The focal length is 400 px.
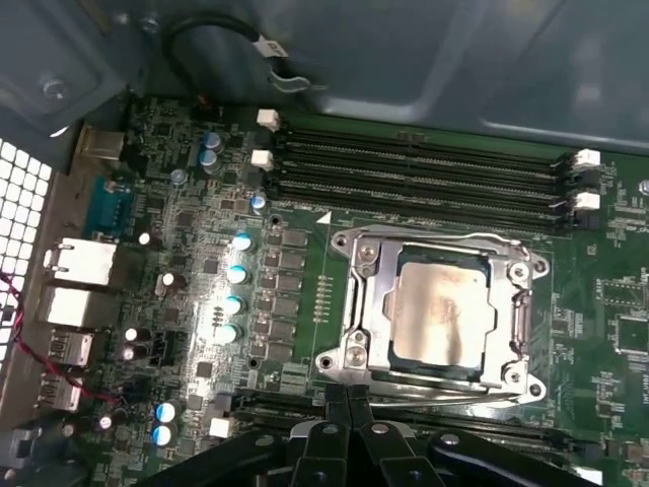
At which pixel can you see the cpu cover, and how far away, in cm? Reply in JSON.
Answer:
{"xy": [371, 305], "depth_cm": 17.9}

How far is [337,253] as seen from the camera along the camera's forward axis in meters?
0.19

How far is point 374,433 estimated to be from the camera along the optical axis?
0.11 m

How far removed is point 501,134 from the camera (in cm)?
19.7

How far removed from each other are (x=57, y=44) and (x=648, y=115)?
22.5cm

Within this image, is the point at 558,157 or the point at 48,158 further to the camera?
the point at 558,157

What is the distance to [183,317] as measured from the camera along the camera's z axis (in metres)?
0.18

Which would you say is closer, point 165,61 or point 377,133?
point 165,61

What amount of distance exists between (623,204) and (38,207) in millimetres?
258

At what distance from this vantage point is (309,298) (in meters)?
0.18

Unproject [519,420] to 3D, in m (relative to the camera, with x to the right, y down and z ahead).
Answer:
(0.087, 0.076, 0.176)

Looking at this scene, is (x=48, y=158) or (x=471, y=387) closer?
(x=48, y=158)

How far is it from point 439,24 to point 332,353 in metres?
0.14

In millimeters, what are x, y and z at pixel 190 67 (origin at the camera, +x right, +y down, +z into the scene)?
(-58, -79, 175)

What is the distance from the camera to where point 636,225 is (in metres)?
0.19

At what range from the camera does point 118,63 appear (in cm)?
14.4

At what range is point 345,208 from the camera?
7.55 inches

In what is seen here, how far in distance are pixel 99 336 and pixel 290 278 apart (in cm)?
8.6
